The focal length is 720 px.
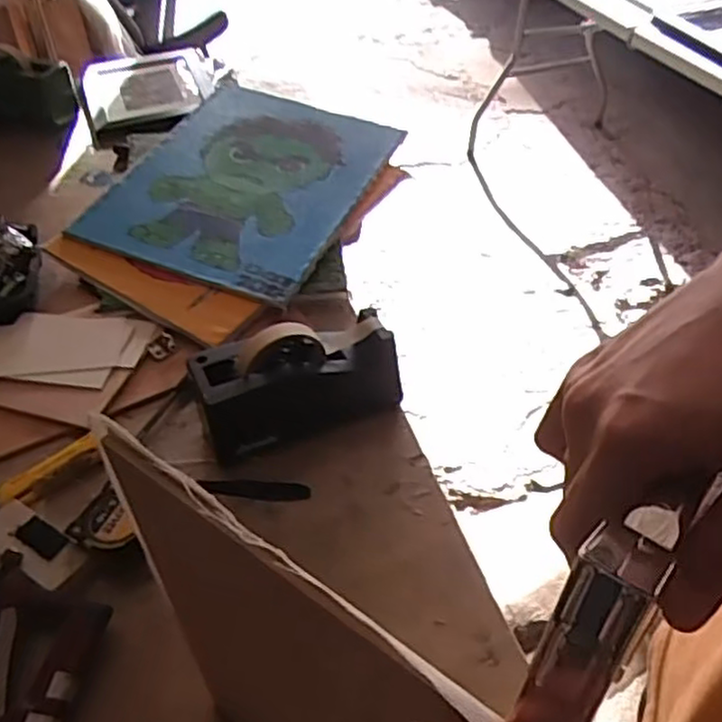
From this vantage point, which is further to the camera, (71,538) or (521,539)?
(521,539)

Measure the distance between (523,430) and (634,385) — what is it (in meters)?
1.493

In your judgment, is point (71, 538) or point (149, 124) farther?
point (149, 124)

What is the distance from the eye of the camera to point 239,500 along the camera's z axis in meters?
0.667

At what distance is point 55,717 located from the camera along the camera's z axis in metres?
0.527

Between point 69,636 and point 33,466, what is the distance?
20.2 cm

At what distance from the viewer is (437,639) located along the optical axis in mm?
589

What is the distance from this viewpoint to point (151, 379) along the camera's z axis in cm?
78.8

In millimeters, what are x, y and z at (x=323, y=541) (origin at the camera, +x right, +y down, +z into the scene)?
(-34, 162, 647)

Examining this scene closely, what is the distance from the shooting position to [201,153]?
1.024 meters

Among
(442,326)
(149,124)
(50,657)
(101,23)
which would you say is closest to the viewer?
(50,657)

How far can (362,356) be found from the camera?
2.339 ft

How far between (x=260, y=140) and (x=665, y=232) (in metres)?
1.647

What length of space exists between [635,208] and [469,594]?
2.027 m

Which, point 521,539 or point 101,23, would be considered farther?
point 101,23

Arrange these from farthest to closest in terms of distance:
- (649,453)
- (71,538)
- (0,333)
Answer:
1. (0,333)
2. (71,538)
3. (649,453)

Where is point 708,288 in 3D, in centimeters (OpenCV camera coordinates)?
(12.8, -2.7, 26.6)

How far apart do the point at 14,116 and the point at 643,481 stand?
4.250 ft

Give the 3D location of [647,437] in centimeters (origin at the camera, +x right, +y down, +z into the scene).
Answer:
(9.5, 2.5, 24.0)

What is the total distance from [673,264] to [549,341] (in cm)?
54.9

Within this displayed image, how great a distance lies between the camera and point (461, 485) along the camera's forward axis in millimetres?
1616

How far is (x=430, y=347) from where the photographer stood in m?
1.921

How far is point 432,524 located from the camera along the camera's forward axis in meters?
0.663
